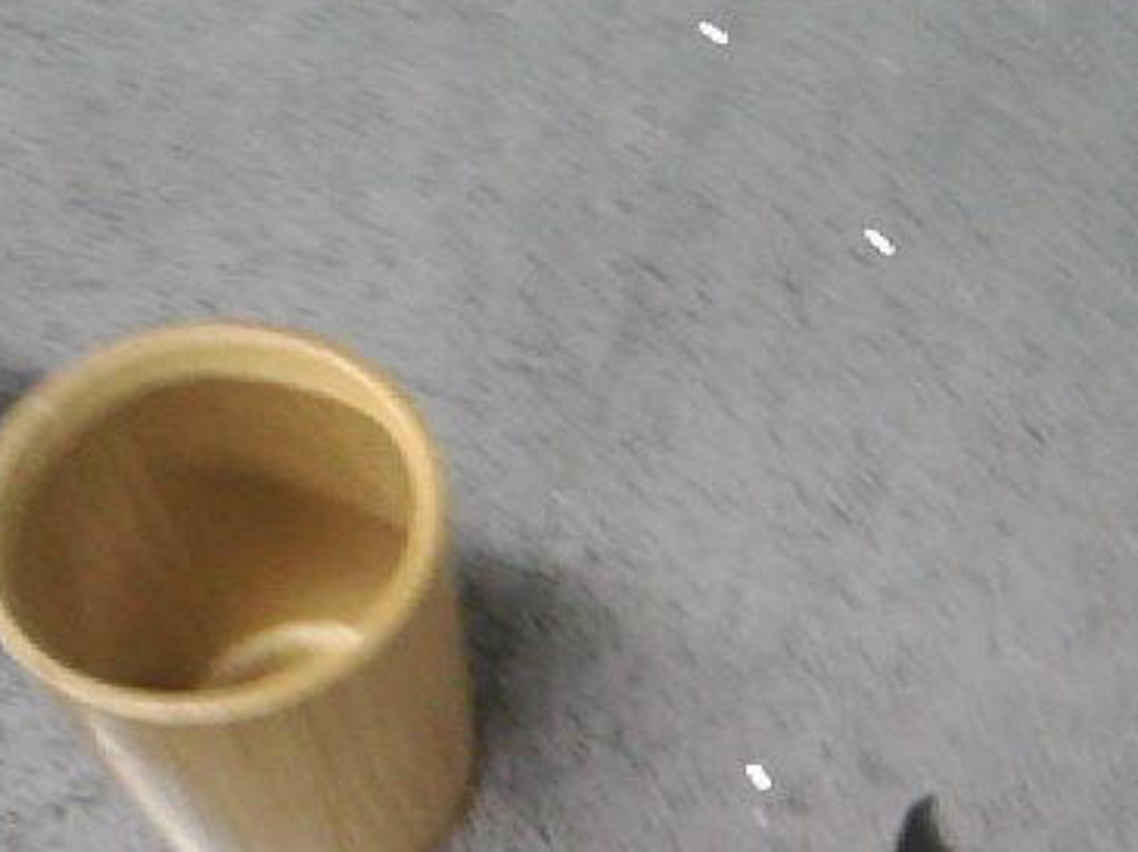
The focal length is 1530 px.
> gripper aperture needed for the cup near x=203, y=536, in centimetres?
7.7 centimetres
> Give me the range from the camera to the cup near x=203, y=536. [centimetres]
33.9 centimetres
